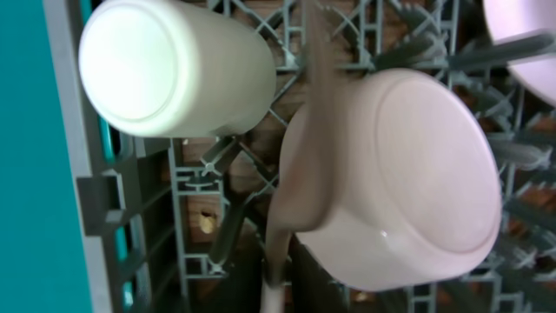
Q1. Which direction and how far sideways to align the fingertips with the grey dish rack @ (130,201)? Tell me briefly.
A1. About 0.081 m left, I think.

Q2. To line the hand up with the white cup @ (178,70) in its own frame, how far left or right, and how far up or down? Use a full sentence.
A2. It's 0.037 m left and 0.056 m up in the gripper's frame.

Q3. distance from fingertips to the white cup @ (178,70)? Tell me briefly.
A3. Approximately 0.077 m.

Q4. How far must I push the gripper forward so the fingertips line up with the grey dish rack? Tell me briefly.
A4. Looks like 0.059 m.

